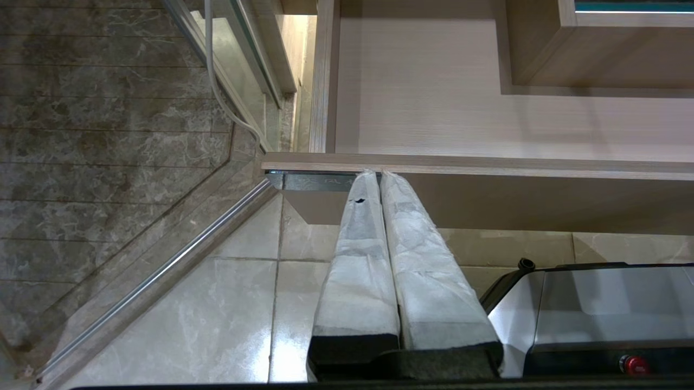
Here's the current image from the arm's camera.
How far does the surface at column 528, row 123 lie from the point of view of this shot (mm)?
Somewhere near 307 mm.
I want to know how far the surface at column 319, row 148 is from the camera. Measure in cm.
Looks like 22.4 cm.
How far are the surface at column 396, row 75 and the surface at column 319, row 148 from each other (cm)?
approx 14.1 cm
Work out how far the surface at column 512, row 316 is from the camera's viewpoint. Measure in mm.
The depth is 275 mm.
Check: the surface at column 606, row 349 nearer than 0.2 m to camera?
Nope
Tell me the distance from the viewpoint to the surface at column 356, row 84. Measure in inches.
Estimated at 12.6 in.
